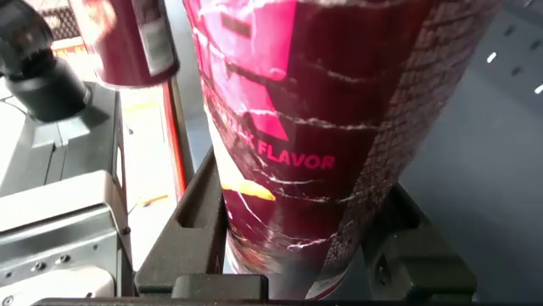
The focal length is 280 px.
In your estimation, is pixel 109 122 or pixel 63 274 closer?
pixel 63 274

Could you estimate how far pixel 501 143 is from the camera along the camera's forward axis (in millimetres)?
230

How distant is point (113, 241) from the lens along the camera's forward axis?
1.074ft

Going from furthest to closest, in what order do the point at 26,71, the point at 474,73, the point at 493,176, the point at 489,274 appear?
the point at 26,71, the point at 474,73, the point at 493,176, the point at 489,274

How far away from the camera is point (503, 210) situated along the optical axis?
193mm

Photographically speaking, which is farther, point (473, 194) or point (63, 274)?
point (63, 274)

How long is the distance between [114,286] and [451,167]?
0.35 m

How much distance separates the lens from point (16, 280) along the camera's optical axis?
0.31 m

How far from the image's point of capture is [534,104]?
0.779 feet

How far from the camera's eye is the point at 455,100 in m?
0.27

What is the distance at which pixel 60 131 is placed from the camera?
0.40 metres

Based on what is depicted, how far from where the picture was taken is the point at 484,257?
0.568ft

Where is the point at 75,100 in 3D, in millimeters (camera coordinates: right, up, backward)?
(-288, 77, -407)

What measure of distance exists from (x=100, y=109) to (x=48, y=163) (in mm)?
105

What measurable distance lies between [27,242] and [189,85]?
26.4cm

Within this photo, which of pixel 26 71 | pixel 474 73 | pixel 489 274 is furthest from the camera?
pixel 26 71

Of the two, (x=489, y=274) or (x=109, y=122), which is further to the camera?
(x=109, y=122)

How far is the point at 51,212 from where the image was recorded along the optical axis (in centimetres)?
32.7

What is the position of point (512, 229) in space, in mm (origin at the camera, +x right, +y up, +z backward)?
(163, -51, -184)

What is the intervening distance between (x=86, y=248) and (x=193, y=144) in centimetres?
20.4

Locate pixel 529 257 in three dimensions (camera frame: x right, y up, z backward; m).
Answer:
(0.163, -0.066, -0.172)

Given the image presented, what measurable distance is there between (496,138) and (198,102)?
0.28 m

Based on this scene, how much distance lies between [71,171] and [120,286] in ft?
0.56
